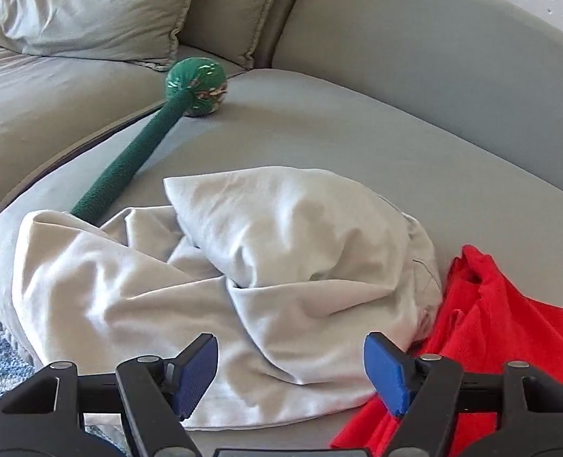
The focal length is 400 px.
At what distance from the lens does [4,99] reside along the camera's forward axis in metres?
0.471

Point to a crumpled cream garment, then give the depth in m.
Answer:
(269,255), 0.242 m

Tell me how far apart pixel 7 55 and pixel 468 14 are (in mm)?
898

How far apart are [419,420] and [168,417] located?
0.163 feet

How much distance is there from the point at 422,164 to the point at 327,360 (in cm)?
35.9

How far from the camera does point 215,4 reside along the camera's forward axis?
2.114 ft

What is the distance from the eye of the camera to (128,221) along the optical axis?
0.907 ft

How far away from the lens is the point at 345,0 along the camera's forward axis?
65.7 centimetres

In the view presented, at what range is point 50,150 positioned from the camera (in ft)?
1.454

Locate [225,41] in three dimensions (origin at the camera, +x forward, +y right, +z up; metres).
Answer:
(0.684, -0.105, 0.350)

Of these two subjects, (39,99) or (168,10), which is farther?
(168,10)

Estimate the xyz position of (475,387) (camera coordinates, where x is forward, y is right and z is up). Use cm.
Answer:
(8.7, 4.9, -4.0)

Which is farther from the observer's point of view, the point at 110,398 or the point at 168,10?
the point at 168,10

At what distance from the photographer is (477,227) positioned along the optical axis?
43.1 cm

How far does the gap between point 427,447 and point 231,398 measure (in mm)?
180

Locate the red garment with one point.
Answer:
(522, 330)

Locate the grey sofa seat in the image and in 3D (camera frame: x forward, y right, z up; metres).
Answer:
(344, 147), at (0.498, 0.080, 0.103)

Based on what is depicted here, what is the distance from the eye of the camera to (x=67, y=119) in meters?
0.473

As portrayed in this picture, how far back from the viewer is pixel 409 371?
0.099 meters

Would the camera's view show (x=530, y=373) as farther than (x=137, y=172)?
No
